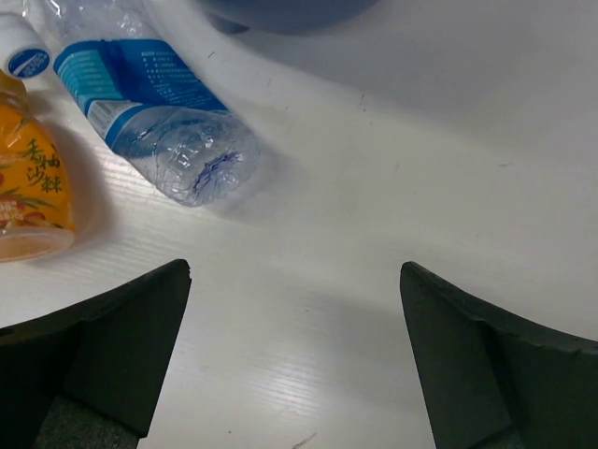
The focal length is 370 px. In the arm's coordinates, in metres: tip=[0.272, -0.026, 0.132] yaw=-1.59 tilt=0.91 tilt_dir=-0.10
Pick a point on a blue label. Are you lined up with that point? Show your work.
Blue label: at (32, 61)
Where the gripper would land if lowered vertically: (285, 253)
Error right in the image ~ -0.157 m
Error up in the image ~ 0.121 m
Image right, in the arm's axes = (cos(yaw), sin(yaw)) = (cos(-1.59), sin(-1.59)) = (-0.019, -1.000)
Image up, in the arm's axes = (-sin(yaw), cos(yaw)) = (1.000, -0.019)
Move = error right * image right + error up * image up = -0.157 * (-0.019, -1.000) + 0.121 * (1.000, -0.019) = (0.124, 0.155) m
Target = tip + move = (0.272, -0.026) + (0.124, 0.155) = (0.396, 0.129) m
Length of the move = sqrt(0.124**2 + 0.155**2) = 0.198 m
Lined up (within 0.02 m)? 0.198 >= 0.02, so no
